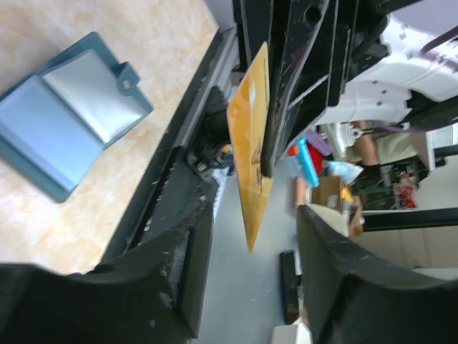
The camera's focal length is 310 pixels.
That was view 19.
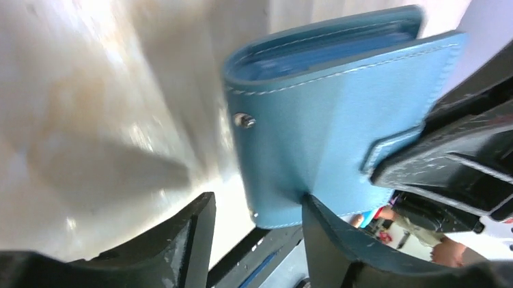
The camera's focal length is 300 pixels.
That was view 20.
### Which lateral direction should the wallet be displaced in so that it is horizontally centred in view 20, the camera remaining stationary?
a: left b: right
a: left

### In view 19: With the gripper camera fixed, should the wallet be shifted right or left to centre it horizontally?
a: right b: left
a: right

